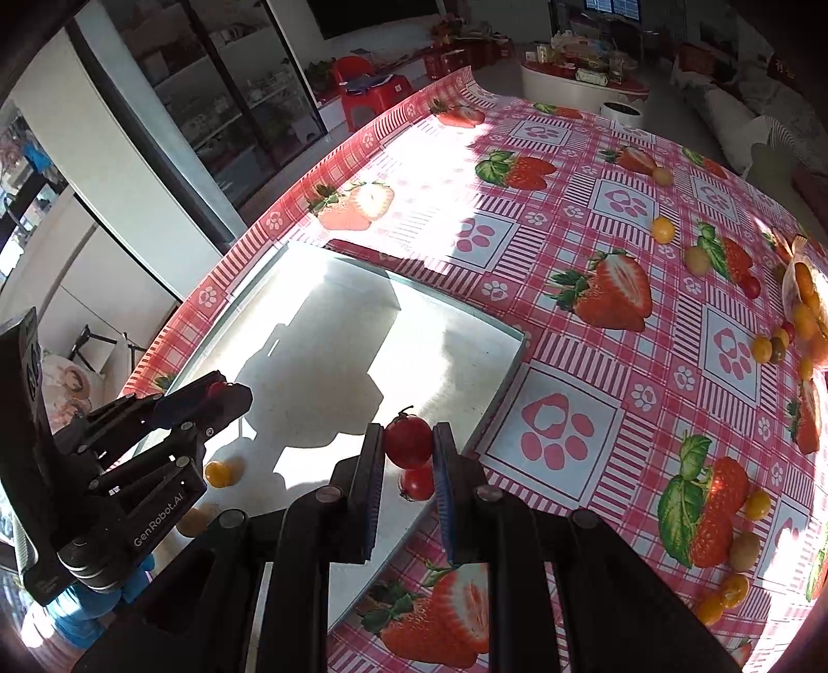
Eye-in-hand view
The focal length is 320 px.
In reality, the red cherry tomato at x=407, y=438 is 2.0 centimeters wide.
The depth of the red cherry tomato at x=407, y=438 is 10.9 centimeters.
